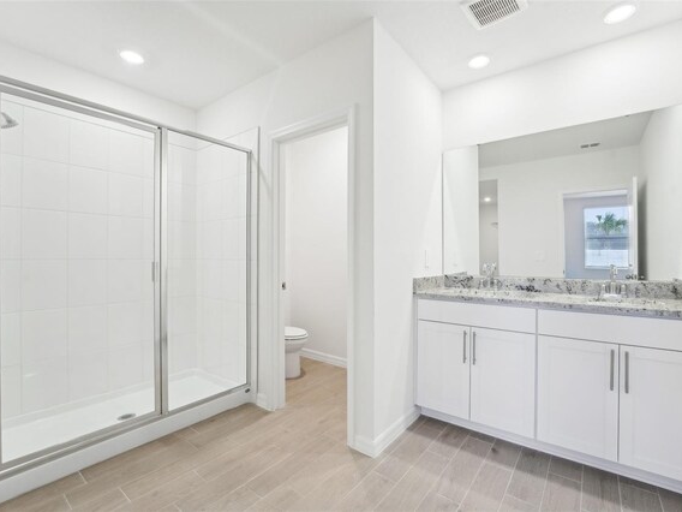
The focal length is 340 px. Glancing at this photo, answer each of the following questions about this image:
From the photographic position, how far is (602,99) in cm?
218

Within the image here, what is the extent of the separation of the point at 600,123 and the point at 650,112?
243 millimetres

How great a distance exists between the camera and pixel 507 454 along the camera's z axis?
2.00 m

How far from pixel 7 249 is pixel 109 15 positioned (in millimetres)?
1620

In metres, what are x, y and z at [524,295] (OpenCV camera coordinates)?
(1.22, 0.26, 2.25)

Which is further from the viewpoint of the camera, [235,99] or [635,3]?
[235,99]

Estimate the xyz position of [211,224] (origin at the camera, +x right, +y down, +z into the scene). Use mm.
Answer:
(-1138, -282, 3090)

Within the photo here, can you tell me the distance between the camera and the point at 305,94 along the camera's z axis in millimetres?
2394

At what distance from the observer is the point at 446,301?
231 cm

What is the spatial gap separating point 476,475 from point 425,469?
264 millimetres

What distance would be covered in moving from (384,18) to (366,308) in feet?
5.65

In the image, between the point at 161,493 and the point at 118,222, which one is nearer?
the point at 161,493

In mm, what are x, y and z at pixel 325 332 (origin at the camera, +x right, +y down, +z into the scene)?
(-157, 828, 3750)

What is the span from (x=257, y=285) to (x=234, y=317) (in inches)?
16.0

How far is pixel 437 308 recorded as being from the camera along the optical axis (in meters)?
2.34

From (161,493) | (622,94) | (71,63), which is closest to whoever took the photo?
(161,493)

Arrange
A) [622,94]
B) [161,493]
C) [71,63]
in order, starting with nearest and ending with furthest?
1. [161,493]
2. [622,94]
3. [71,63]

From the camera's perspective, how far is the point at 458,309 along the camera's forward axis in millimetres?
2253

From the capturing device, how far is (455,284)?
9.05 feet

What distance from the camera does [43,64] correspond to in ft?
8.22

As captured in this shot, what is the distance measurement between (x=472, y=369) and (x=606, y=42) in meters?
2.26

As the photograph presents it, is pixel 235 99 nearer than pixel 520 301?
No

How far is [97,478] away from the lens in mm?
1847
